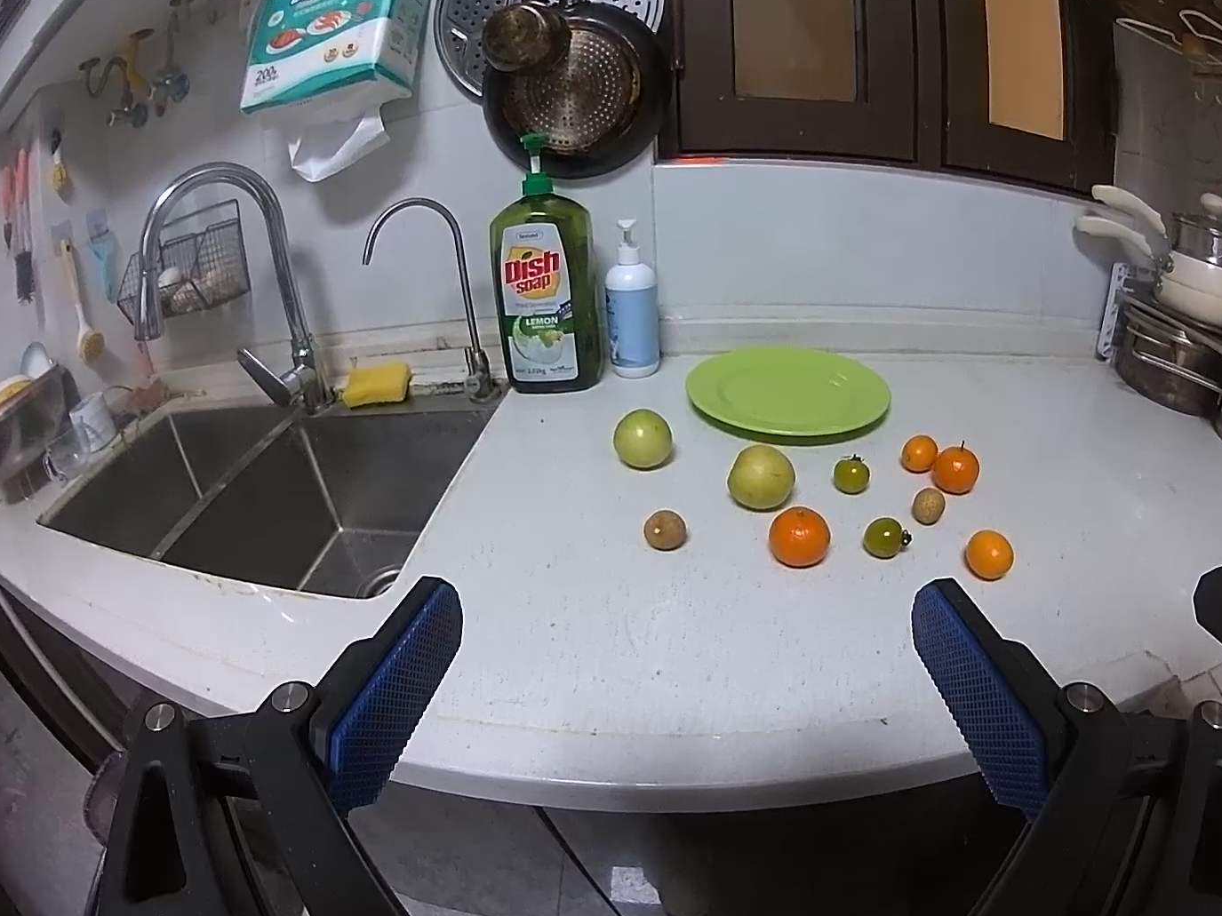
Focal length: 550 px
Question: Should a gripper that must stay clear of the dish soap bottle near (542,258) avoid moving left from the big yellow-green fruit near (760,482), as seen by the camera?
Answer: yes

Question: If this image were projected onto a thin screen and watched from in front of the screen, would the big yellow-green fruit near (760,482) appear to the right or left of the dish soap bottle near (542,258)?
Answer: right

